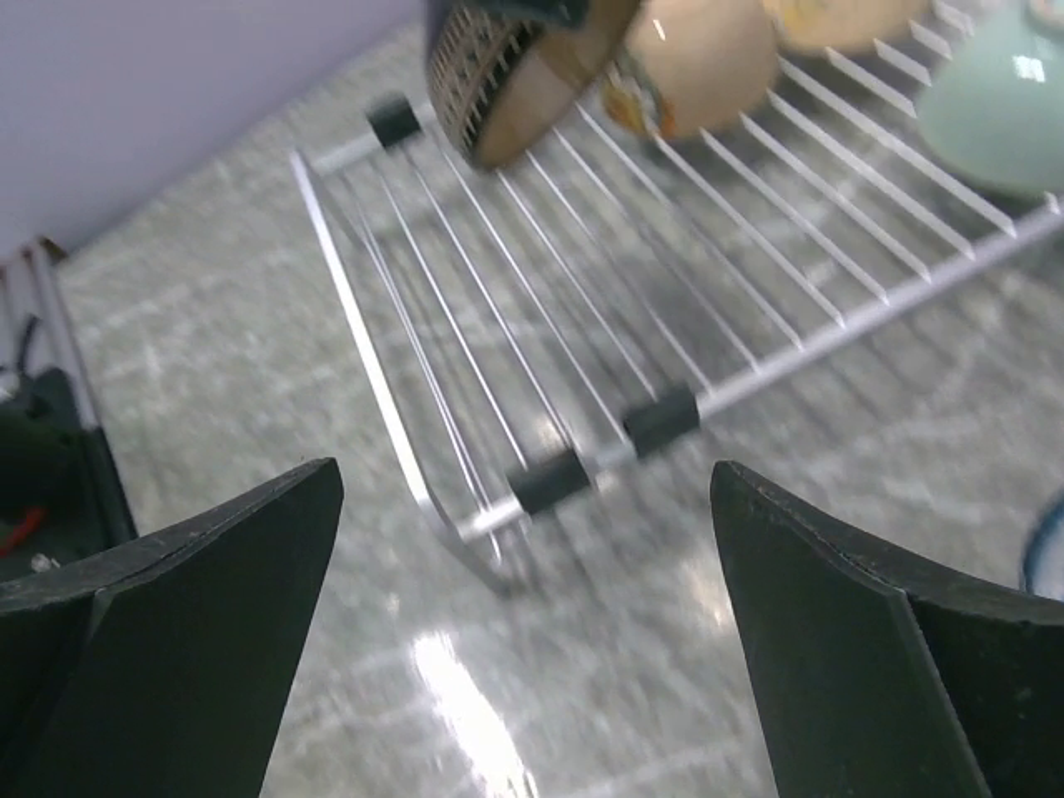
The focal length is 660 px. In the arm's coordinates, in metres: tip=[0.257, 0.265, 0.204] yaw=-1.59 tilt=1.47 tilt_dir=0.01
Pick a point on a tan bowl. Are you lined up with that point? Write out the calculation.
Tan bowl: pixel (507, 78)
Where the gripper would land if it went straight down: (646, 655)
Gap right in the picture ~ -0.009 m
Gap up in the picture ~ 0.159 m
Picture right, in the arm's axes = (cos(yaw), sin(yaw)) = (cos(-1.59), sin(-1.59)) = (-0.019, -1.000)
Picture up, in the arm's axes = (-sin(yaw), cos(yaw)) = (1.000, -0.019)
Move = gap right * picture right + gap up * picture up = -0.009 * (-0.019, -1.000) + 0.159 * (1.000, -0.019) = (0.159, 0.006) m
New position = tip + move = (0.257, 0.265) + (0.159, 0.006) = (0.416, 0.271) m
Distance to move = sqrt(0.159**2 + 0.006**2) = 0.159 m
Lined up (within 0.02 m)? 0.159 >= 0.02, so no
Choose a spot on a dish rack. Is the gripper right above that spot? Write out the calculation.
Dish rack: pixel (559, 311)
Where the gripper would land if it went straight down: (646, 655)
Gap right in the picture ~ -0.038 m
Gap up in the picture ~ 0.206 m
Picture right, in the arm's axes = (cos(yaw), sin(yaw)) = (cos(-1.59), sin(-1.59)) = (-0.019, -1.000)
Picture up, in the arm's axes = (-sin(yaw), cos(yaw)) = (1.000, -0.019)
Move = gap right * picture right + gap up * picture up = -0.038 * (-0.019, -1.000) + 0.206 * (1.000, -0.019) = (0.207, 0.034) m
New position = tip + move = (0.257, 0.265) + (0.207, 0.034) = (0.464, 0.299) m
Distance to move = sqrt(0.207**2 + 0.034**2) = 0.210 m
Lined up (within 0.02 m)? 0.210 >= 0.02, so no
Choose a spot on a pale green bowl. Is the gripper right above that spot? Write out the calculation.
Pale green bowl: pixel (991, 112)
Where the gripper would land if it went straight down: (646, 655)
Gap right in the picture ~ 0.194 m
Gap up in the picture ~ 0.219 m
Picture right, in the arm's axes = (cos(yaw), sin(yaw)) = (cos(-1.59), sin(-1.59)) = (-0.019, -1.000)
Picture up, in the arm's axes = (-sin(yaw), cos(yaw)) = (1.000, -0.019)
Move = gap right * picture right + gap up * picture up = 0.194 * (-0.019, -1.000) + 0.219 * (1.000, -0.019) = (0.215, -0.198) m
New position = tip + move = (0.257, 0.265) + (0.215, -0.198) = (0.472, 0.067) m
Distance to move = sqrt(0.215**2 + (-0.198)**2) = 0.292 m
Lined up (within 0.02 m)? 0.292 >= 0.02, so no
